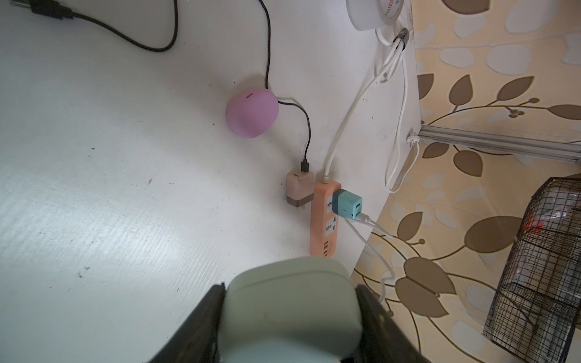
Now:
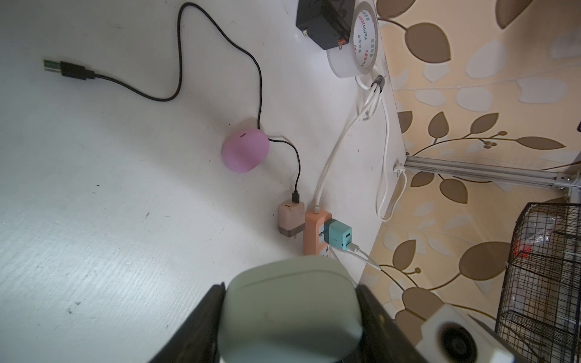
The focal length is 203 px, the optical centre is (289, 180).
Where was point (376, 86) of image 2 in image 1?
[399, 42]
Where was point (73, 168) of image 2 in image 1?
[62, 128]
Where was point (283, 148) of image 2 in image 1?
[292, 113]
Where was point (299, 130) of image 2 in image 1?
[310, 92]
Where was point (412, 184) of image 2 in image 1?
[424, 155]
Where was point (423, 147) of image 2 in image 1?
[441, 115]
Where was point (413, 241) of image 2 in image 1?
[420, 213]
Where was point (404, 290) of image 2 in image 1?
[406, 260]
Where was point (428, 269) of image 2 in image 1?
[433, 241]
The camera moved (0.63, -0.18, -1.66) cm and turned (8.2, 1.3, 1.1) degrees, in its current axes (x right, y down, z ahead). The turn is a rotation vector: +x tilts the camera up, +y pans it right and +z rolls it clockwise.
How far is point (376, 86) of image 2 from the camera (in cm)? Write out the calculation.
Match in image 1: (399, 42)
Lens distortion: small, but non-square pixels can throw off triangulation
Depth ≈ 40.6 cm
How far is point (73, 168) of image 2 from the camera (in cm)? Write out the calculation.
Match in image 1: (62, 128)
Lens distortion: small
With the camera's turn undone = (62, 128) rotated by (-8.2, -1.3, -1.1) degrees = (57, 161)
Disparity in x = 57 - 73 = -16 px
Pixels from centre = 57 - 289 = -232 px
Depth = (focal length * move right - pixels from centre * move ahead) / disparity = (203 * 0.63 - (-232) * (-1.66)) / (-16) = (127.89 - 385.12) / (-16) = -257.23 / (-16) = 16.1 cm
